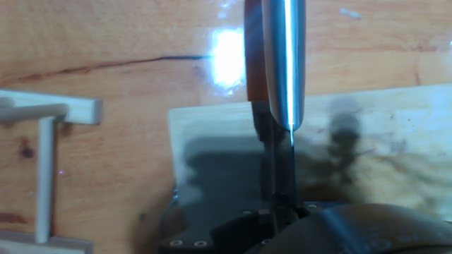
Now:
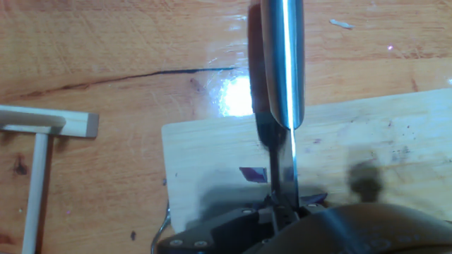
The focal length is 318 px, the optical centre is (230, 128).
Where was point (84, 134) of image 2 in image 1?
[89, 121]
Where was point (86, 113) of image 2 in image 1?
[90, 101]
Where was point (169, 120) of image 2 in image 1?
[174, 107]
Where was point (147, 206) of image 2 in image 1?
[154, 189]
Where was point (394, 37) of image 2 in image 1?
[401, 28]
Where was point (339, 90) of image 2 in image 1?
[344, 80]
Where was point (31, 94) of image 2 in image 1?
[31, 78]
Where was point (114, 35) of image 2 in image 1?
[114, 16]
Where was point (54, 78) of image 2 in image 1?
[54, 61]
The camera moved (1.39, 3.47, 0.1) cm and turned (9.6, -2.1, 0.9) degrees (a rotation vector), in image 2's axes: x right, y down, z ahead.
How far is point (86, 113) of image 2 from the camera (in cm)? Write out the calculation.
Match in image 1: (90, 101)
Lens distortion: small
Without the rotation = (90, 101) rotated by (-9.6, 2.1, -0.9) degrees = (104, 156)
Shift in y = 156 - 113 = 43 px
Pixels from centre = 156 - 128 = 28 px
Depth = (focal length * move down - pixels from centre * move ahead) / shift = (318 * 3.47 - 28 * 0.1) / 43 = (1103.46 - 2.8) / 43 = 1100.66 / 43 = 25.6 cm
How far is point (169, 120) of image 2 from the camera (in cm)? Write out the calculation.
Match in image 1: (174, 107)
Lens distortion: small
Without the rotation = (174, 107) rotated by (-9.6, 2.1, -0.9) degrees = (186, 161)
Shift in y = 161 - 120 = 41 px
Pixels from centre = 161 - 128 = 33 px
Depth = (focal length * move down - pixels from centre * move ahead) / shift = (318 * 3.47 - 33 * 0.1) / 41 = (1103.46 - 3.3) / 41 = 1100.16 / 41 = 26.8 cm
